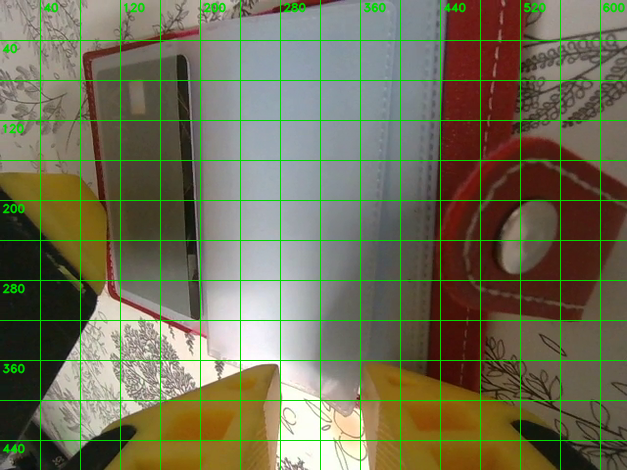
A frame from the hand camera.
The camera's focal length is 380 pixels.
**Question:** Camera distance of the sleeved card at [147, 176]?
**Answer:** Roughly 13.6 centimetres

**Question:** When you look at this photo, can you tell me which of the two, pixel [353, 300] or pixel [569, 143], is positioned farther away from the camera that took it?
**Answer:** Pixel [353, 300]

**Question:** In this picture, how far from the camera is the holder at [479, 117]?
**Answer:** Roughly 7.2 centimetres

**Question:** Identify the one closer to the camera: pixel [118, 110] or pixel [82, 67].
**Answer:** Pixel [118, 110]

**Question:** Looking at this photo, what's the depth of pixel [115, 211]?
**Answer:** Roughly 15.5 centimetres

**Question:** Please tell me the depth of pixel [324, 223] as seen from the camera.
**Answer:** Roughly 9.6 centimetres

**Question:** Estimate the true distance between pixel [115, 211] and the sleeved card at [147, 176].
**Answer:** Roughly 3.1 centimetres

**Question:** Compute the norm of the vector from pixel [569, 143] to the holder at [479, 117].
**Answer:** Roughly 1.7 centimetres

